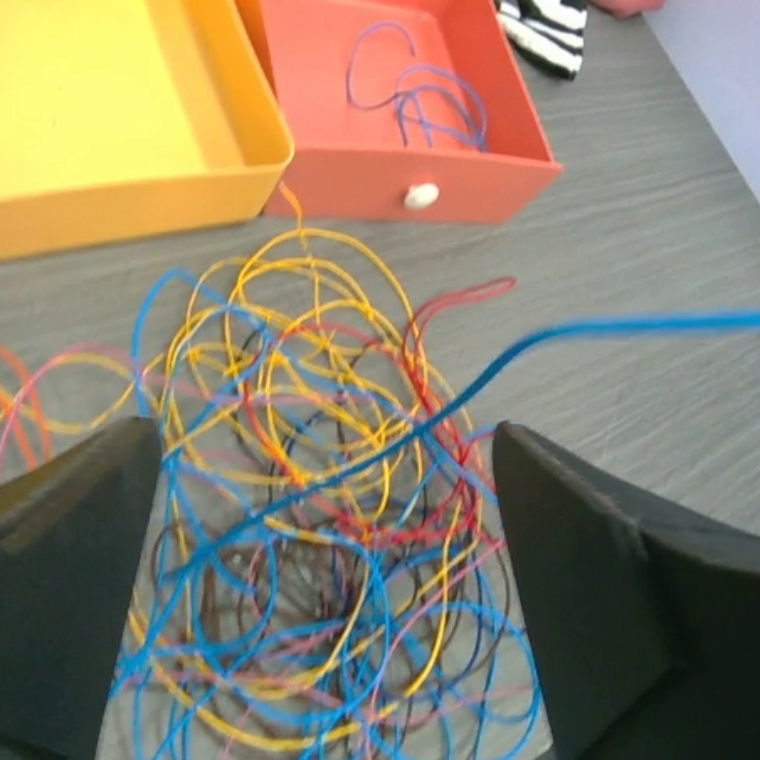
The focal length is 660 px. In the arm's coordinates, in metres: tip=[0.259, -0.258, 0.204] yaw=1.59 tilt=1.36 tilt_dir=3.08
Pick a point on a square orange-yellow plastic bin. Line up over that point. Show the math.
Square orange-yellow plastic bin: at (66, 100)
Where the gripper would land: (177, 566)
Error right in the image ≈ -0.090 m
Error up in the image ≈ 0.241 m
Image right, in the arm's axes = (cos(yaw), sin(yaw)) = (cos(1.59), sin(1.59)) = (-0.019, 1.000)
Image up, in the arm's axes = (-sin(yaw), cos(yaw)) = (-1.000, -0.019)
Move = error right × image right + error up × image up = -0.090 × (-0.019, 1.000) + 0.241 × (-1.000, -0.019) = (-0.239, -0.095) m
Goal = tip + move = (0.259, -0.258) + (-0.239, -0.095) = (0.020, -0.353) m
Length of the move = √((-0.239)² + (-0.095)²) = 0.257 m
Lined up to begin with (within 0.02 m)? 0.257 ≥ 0.02, so no
